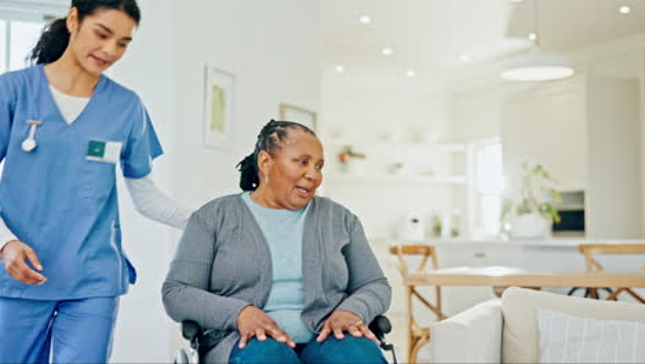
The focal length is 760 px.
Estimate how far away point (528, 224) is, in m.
5.836
